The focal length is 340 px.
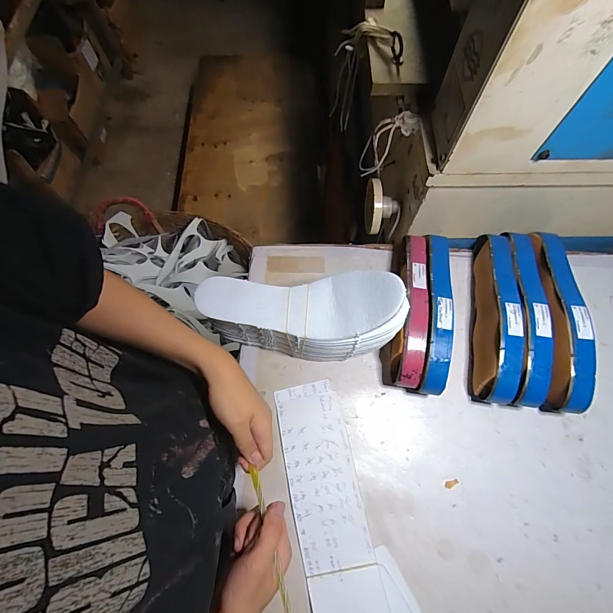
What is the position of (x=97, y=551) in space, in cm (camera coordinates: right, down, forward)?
(-14.3, 16.8, 22.6)

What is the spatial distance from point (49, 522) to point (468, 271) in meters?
0.635

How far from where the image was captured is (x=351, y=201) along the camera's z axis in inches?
53.51

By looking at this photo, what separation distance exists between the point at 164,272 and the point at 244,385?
0.678m

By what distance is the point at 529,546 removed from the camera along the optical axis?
1.503 ft

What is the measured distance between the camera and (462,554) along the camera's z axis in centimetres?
45.6

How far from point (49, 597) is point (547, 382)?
55.7cm

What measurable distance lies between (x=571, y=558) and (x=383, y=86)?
27.45 inches

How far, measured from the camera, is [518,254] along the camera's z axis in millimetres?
546

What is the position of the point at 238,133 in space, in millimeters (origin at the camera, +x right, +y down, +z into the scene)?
(-338, -857, 1686)

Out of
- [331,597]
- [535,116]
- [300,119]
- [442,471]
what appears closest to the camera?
[535,116]

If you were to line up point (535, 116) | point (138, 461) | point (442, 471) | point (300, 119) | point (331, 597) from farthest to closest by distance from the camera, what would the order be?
point (300, 119) > point (442, 471) > point (331, 597) > point (535, 116) > point (138, 461)

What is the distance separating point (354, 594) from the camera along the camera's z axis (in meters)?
0.431

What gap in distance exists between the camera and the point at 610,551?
45.7cm

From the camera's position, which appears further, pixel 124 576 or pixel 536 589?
pixel 536 589

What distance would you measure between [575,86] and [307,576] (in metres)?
0.644

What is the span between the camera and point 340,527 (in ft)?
1.516

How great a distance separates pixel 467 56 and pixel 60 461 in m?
0.529

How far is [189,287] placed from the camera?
960 millimetres

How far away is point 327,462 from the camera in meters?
0.490

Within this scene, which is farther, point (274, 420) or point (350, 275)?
point (274, 420)

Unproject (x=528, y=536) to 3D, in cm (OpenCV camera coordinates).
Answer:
(30.7, 31.8, 46.2)

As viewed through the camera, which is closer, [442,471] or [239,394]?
[239,394]
